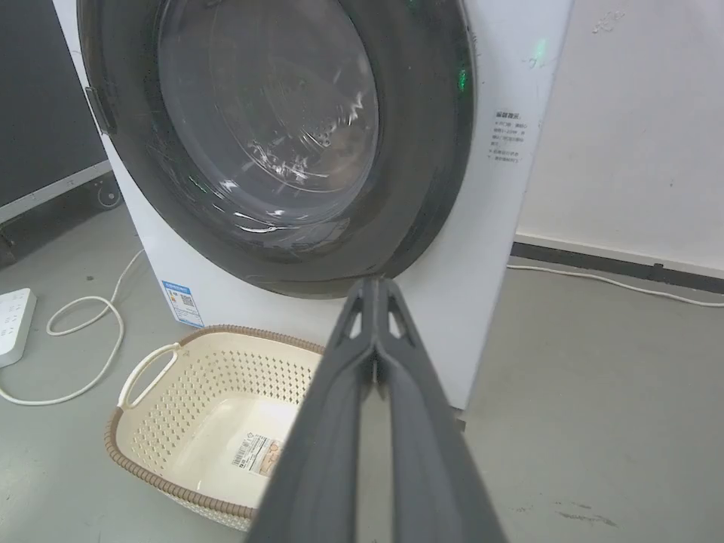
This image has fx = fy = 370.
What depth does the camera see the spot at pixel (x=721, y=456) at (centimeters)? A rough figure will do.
56 centimeters.

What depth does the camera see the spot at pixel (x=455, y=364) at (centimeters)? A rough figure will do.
55 centimeters.

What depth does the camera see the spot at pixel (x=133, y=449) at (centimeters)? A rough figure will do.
48 centimeters.

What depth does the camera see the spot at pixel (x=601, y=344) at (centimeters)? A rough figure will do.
76 centimeters.

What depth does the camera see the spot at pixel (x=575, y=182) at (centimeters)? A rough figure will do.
85 centimeters.

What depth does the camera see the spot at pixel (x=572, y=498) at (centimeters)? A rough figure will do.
53 centimeters.

